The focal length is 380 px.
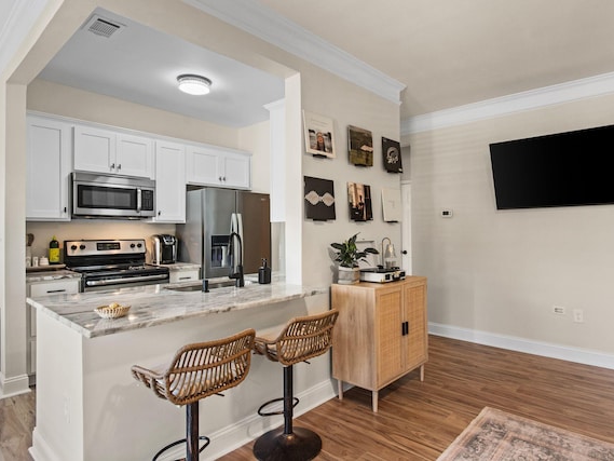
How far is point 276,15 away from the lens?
2527 mm

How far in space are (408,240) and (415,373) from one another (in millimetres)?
2487

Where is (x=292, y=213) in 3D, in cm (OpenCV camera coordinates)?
(-11, -13, 293)

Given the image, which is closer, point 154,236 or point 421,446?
point 421,446

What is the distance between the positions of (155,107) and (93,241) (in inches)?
67.7

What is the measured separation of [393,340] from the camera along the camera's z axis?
292 centimetres

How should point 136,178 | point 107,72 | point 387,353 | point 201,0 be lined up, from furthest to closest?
point 136,178 > point 107,72 > point 387,353 > point 201,0

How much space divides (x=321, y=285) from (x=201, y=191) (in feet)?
7.26

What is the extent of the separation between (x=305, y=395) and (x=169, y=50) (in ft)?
9.63

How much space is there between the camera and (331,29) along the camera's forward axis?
8.91ft

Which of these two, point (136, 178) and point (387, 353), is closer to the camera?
point (387, 353)

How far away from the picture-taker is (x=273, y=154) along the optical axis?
3.34 metres

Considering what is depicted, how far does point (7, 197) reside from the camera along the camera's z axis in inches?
125

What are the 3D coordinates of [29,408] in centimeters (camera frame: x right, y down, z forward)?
(-208, 134, 293)

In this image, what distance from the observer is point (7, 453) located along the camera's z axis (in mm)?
2324

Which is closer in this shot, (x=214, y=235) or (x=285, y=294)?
(x=285, y=294)

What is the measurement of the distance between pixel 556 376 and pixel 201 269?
380 cm

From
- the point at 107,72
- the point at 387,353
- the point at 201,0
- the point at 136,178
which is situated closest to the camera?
the point at 201,0

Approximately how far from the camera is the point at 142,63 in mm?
3378

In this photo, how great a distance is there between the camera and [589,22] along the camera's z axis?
257 cm

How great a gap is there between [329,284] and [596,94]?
3.18 meters

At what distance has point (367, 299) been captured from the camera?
2.79m

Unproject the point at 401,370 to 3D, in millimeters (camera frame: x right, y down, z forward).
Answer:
(763, 1124, 3005)
